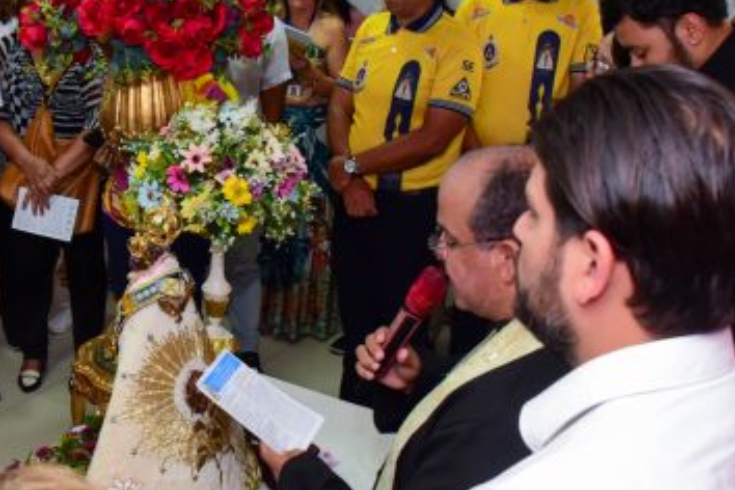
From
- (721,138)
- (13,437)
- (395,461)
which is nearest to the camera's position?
(721,138)

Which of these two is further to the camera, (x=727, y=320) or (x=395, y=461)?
(x=395, y=461)

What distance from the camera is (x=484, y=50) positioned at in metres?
3.91

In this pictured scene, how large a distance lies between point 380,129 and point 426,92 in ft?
0.62

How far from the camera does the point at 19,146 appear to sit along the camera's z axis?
3.47m

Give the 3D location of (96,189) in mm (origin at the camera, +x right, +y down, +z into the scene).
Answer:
(-912, -185, 3623)

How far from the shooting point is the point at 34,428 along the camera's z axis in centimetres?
363

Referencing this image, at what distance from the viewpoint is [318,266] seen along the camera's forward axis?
176 inches

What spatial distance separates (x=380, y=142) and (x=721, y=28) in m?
1.17

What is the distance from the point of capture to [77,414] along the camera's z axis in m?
2.85

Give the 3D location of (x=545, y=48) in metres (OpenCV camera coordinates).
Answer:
(0.59, -0.67, 3.84)

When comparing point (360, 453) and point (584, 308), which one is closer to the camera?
point (584, 308)

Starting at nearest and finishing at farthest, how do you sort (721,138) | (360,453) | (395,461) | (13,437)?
(721,138) < (395,461) < (360,453) < (13,437)

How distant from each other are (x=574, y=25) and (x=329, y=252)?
1296 mm

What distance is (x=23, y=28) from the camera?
8.53 ft

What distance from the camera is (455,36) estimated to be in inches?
141

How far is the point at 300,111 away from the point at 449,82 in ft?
2.65

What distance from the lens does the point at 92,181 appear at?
3582mm

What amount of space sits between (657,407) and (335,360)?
342 centimetres

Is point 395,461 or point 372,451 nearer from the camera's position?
point 395,461

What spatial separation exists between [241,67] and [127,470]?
6.11 ft

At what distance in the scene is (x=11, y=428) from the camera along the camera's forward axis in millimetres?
3616

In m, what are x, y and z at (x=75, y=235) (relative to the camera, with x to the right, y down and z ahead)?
(-1.01, -0.03, 3.70)
